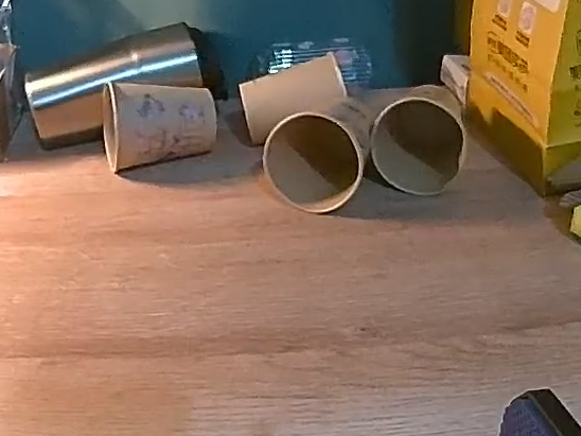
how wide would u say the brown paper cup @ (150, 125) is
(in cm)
Around 6.0 centimetres across.
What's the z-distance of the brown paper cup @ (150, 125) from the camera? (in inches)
It's about 19.8 inches away.
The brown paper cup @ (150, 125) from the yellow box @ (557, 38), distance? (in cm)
It's about 30.8 centimetres.
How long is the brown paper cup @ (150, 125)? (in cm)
It measures roughly 9.0 centimetres.
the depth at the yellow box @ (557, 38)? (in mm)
It's 398 millimetres away.
